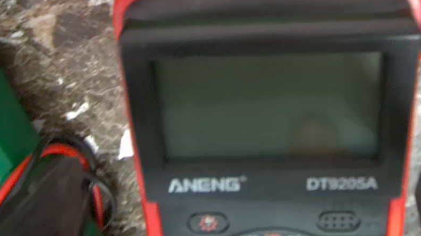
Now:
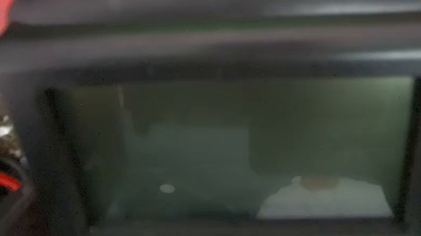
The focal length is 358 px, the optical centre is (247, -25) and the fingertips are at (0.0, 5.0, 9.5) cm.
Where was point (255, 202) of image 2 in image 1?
[279, 144]
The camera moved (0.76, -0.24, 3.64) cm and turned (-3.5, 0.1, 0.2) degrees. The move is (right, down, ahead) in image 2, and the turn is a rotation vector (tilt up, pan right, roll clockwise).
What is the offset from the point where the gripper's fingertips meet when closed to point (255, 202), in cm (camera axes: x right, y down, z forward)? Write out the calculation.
In image 1: (279, 144)
Lens distortion: small
Without the rotation = (279, 144) rotated by (3.5, -0.1, -0.2) degrees = (278, 118)
Parallax in y = 118 − 202 = -84 px
Pixels from centre = 118 − (-25) = 143 px
Depth = (focal length × move down − pixels from centre × move ahead) ÷ parallax = (358 × (-0.24) − 143 × 3.64) ÷ (-84) = (-85.92 − 520.52) ÷ (-84) = -606.44 ÷ (-84) = 7.2 cm
Right of the camera ≈ 0.2 cm
Down from the camera ≈ 4.3 cm
Offset = (right, down, depth) − fingertips = (0.2, 4.3, 7.2) − (0.0, 5.0, 9.5) = (0.2, -0.7, -2.3) cm
If I closed now, would that point be between the fingertips? maybe
